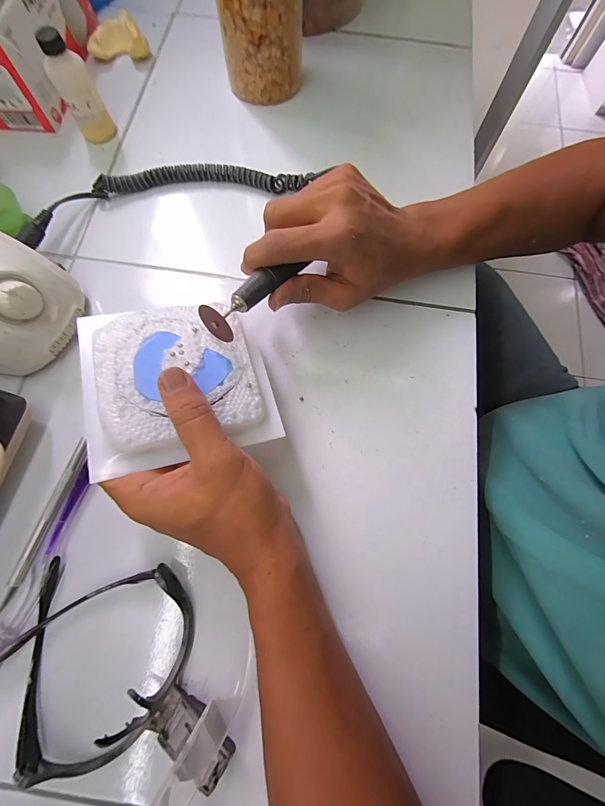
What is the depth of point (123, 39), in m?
0.400
